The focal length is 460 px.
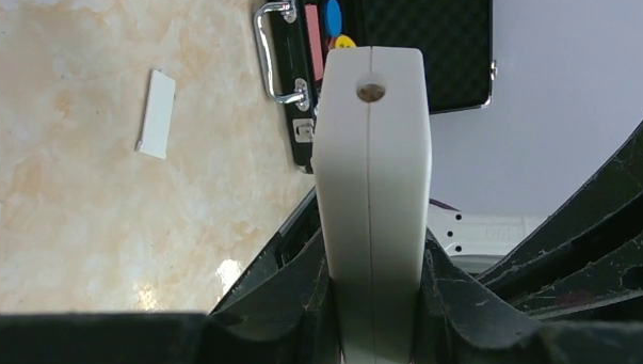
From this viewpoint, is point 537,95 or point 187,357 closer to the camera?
point 187,357

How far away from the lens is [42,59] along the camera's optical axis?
0.270 metres

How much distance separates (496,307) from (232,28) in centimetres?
41.4

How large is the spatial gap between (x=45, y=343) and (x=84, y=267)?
0.295 metres

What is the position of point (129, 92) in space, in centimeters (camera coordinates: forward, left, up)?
(32.8, 12.9, 6.1)

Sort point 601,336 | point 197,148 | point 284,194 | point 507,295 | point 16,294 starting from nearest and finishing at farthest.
point 601,336
point 507,295
point 16,294
point 197,148
point 284,194

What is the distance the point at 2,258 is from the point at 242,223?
22.7cm

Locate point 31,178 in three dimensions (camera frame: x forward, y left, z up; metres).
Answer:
(0.267, 0.155, 0.002)

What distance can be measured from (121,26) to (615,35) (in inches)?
26.64

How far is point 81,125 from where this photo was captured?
0.968ft

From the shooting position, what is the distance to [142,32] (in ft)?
1.107

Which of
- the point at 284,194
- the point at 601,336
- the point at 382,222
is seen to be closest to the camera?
the point at 601,336

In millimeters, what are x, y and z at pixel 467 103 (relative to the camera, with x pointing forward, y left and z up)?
(736, -242, 130)

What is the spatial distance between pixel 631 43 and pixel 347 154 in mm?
768

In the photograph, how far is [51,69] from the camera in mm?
275

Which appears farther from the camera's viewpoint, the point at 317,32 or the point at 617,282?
the point at 317,32

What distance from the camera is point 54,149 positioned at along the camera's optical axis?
0.279m

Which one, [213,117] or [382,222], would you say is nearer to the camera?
[382,222]

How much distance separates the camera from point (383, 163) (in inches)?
2.84

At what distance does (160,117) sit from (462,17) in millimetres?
510

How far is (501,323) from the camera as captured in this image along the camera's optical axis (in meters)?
0.069

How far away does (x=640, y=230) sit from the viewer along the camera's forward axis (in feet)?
0.498

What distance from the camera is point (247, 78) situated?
0.467 m
